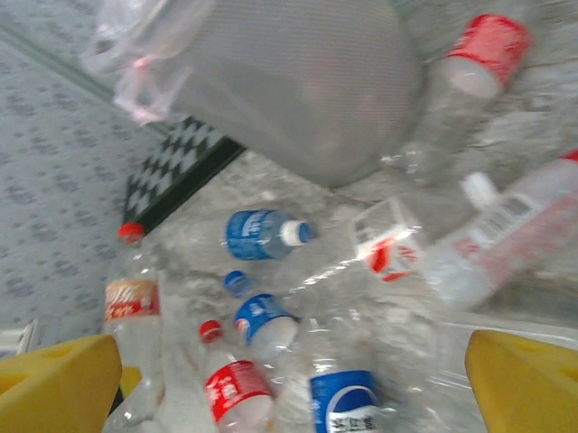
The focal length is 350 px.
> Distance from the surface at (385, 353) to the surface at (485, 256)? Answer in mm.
138 mm
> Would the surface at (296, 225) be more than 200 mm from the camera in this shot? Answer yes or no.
Yes
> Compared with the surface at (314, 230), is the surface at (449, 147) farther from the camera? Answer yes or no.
No
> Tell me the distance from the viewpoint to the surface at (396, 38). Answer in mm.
340 mm
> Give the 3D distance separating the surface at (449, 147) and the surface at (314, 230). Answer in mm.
180 mm
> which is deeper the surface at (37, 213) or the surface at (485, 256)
The surface at (37, 213)
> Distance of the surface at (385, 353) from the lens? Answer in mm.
327 mm
